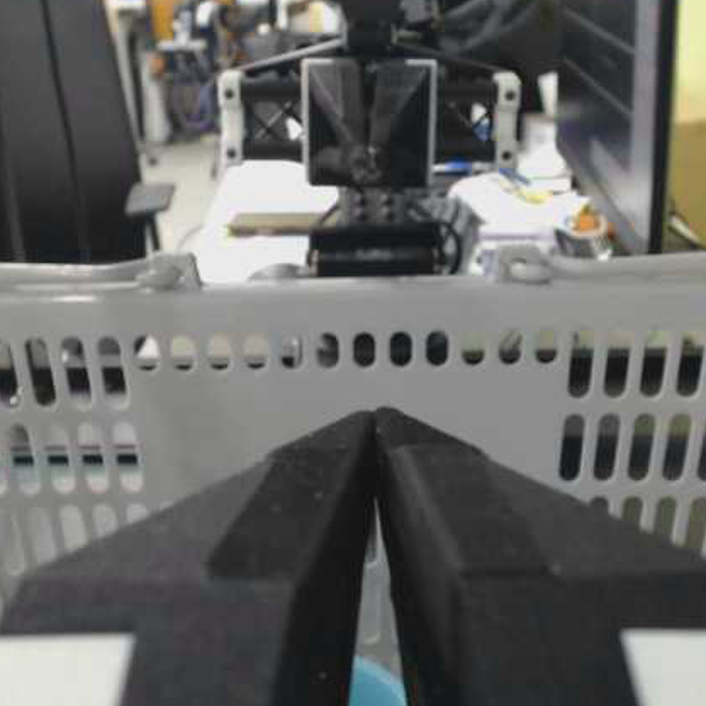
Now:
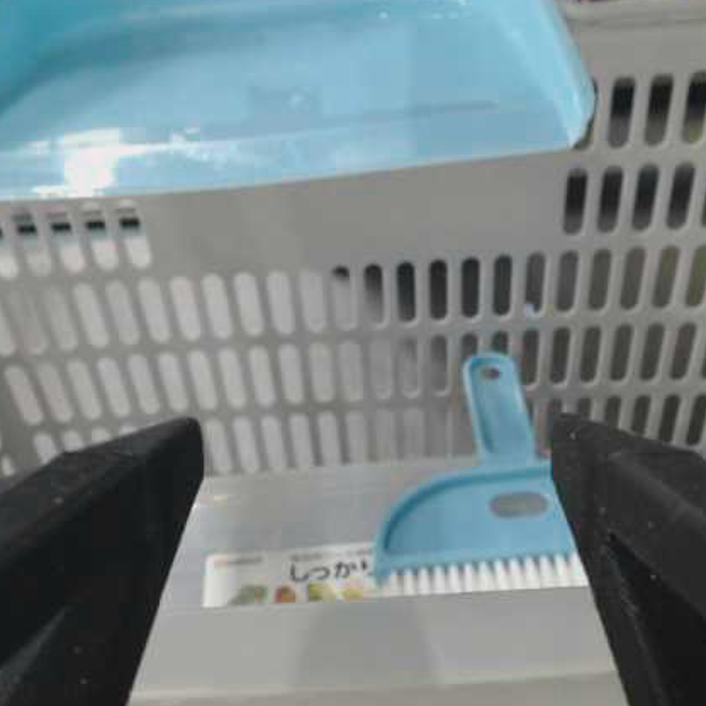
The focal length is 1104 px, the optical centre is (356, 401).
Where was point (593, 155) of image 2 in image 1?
[589, 402]
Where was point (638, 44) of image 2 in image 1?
[634, 299]
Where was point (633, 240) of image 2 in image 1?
[630, 489]
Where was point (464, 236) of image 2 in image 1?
hidden
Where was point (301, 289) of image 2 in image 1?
hidden
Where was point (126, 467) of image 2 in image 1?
on the gripper
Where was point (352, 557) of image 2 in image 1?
out of view
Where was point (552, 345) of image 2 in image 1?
hidden
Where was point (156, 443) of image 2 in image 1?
on the gripper
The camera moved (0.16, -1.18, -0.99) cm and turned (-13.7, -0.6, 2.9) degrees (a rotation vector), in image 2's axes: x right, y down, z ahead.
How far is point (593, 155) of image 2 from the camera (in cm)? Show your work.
Match in image 1: (589, 402)
Lens distortion: small
With the camera's turn undone = (589, 402) rotated by (13.7, 0.6, -2.9) degrees = (601, 120)
Disparity in y = 120 - 155 = -35 px
Pixels from centre = 120 - 401 = -281 px
Depth = (focal length · move down - pixels from centre · move ahead) / disparity = (1104 · (-1.18) - (-281) · (-0.99)) / (-35) = (-1302.72 - 278.19) / (-35) = -1580.91 / (-35) = 45.2 cm
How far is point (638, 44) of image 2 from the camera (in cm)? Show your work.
Match in image 1: (634, 299)
Lens distortion: small
With the camera's turn undone = (634, 299) rotated by (13.7, 0.6, -2.9) degrees = (649, 5)
Disparity in y = 5 - 44 = -39 px
Pixels from centre = 5 - 401 = -396 px
Depth = (focal length · move down - pixels from centre · move ahead) / disparity = (1104 · (-1.18) - (-396) · (-0.99)) / (-39) = (-1302.72 - 392.04) / (-39) = -1694.76 / (-39) = 43.5 cm
